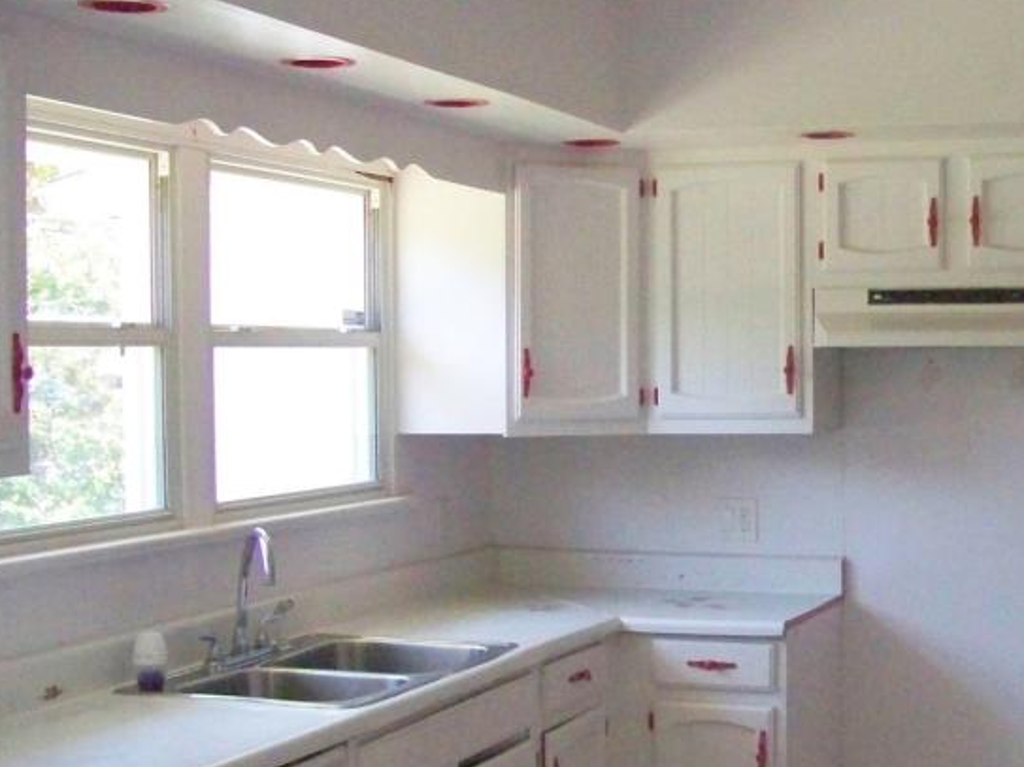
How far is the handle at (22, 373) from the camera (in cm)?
296.1
